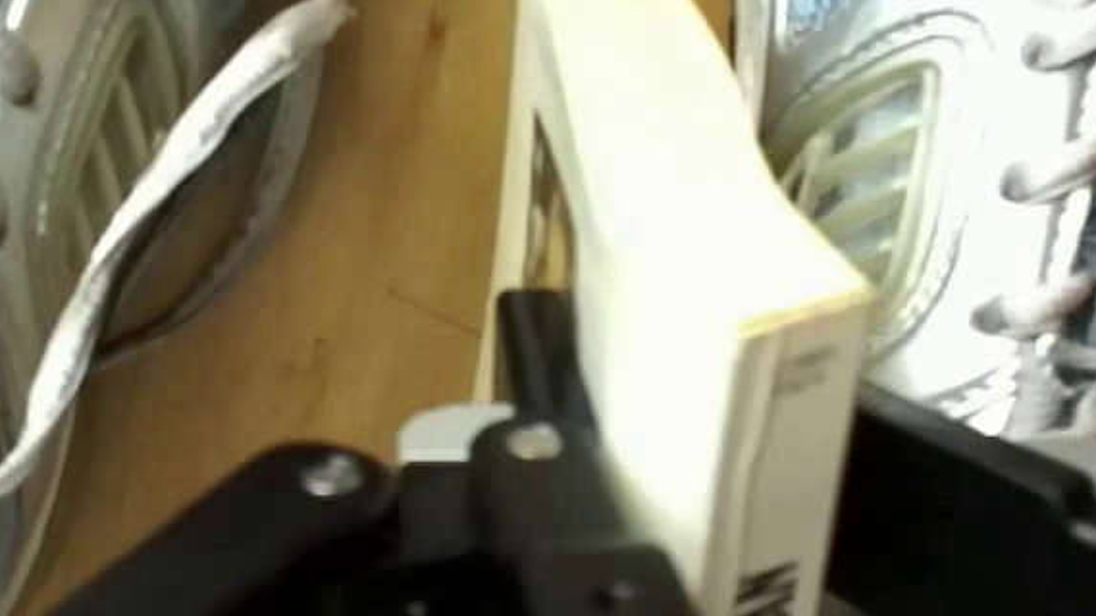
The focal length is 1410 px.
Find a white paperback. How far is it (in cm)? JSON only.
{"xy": [646, 218], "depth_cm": 12.7}
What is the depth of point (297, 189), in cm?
26.9
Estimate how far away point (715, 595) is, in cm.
12.4
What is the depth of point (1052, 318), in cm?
18.8
